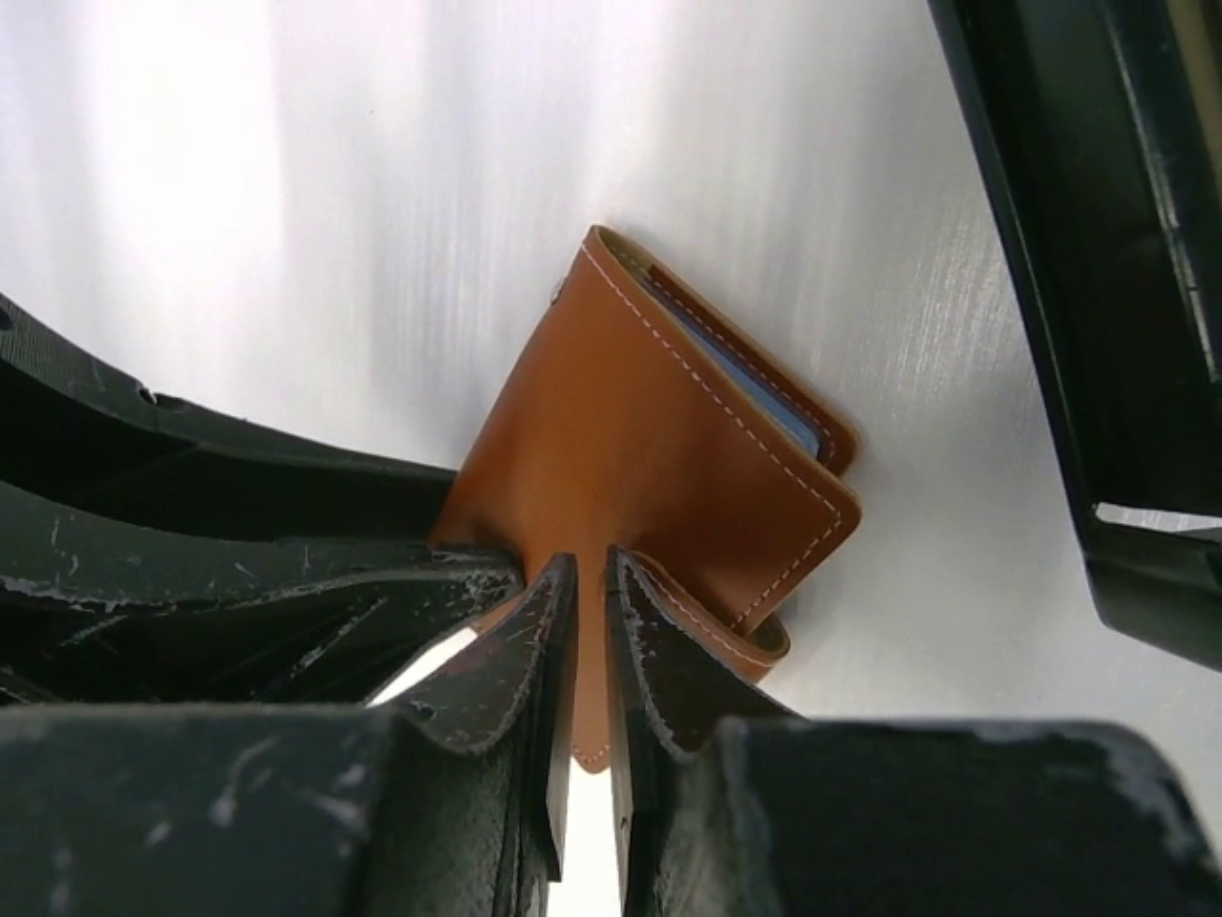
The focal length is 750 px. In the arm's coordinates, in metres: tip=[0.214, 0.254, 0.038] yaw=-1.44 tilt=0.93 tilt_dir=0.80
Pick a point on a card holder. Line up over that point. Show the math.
Card holder: pixel (648, 423)
Going straight down, the gripper lands at: (633, 550)
Offset right in the picture ≈ 0.004 m
Offset up in the picture ≈ 0.028 m
Picture right, in the arm's axes = (cos(yaw), sin(yaw)) = (cos(-1.44), sin(-1.44)) = (0.130, -0.991)
Picture up, in the arm's axes = (-sin(yaw), cos(yaw)) = (0.991, 0.130)
Move = offset right * picture right + offset up * picture up = 0.004 * (0.130, -0.991) + 0.028 * (0.991, 0.130) = (0.028, 0.000) m
New position = tip + move = (0.214, 0.254) + (0.028, 0.000) = (0.242, 0.254) m
Length of the move = sqrt(0.028^2 + 0.000^2) = 0.028 m
Lined up already (within 0.02 m)? 0.028 >= 0.02, so no
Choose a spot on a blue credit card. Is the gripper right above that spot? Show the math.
Blue credit card: pixel (774, 404)
Going straight down, the gripper lands at: (633, 550)
Offset right in the picture ≈ 0.025 m
Offset up in the picture ≈ 0.032 m
Picture right, in the arm's axes = (cos(yaw), sin(yaw)) = (cos(-1.44), sin(-1.44)) = (0.130, -0.991)
Picture up, in the arm's axes = (-sin(yaw), cos(yaw)) = (0.991, 0.130)
Move = offset right * picture right + offset up * picture up = 0.025 * (0.130, -0.991) + 0.032 * (0.991, 0.130) = (0.035, -0.021) m
New position = tip + move = (0.214, 0.254) + (0.035, -0.021) = (0.249, 0.233) m
Length of the move = sqrt(0.035^2 + (-0.021)^2) = 0.041 m
Lined up (within 0.02 m)? 0.041 >= 0.02, so no
